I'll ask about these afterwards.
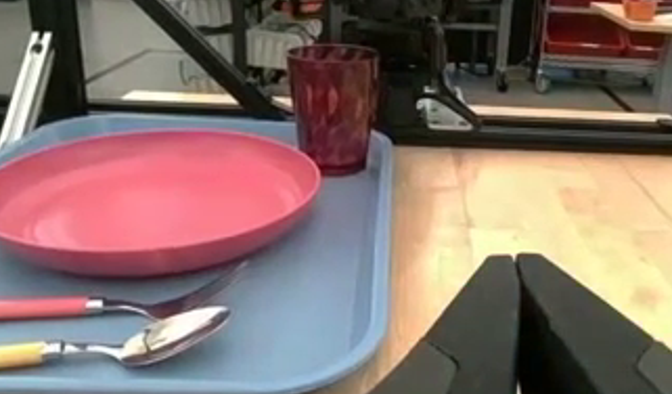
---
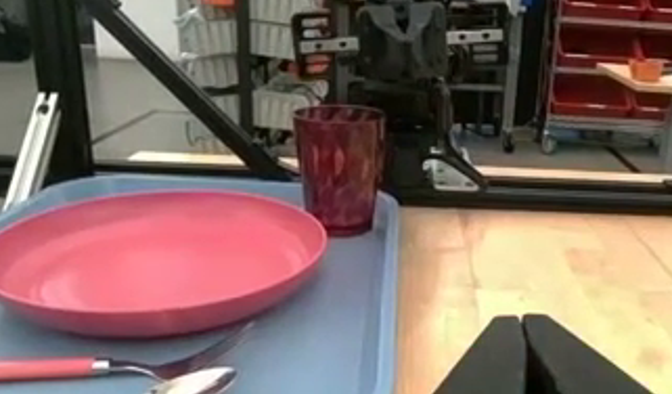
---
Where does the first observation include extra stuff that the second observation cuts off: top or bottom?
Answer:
bottom
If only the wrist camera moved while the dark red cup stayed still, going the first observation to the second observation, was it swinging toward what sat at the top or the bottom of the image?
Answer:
the top
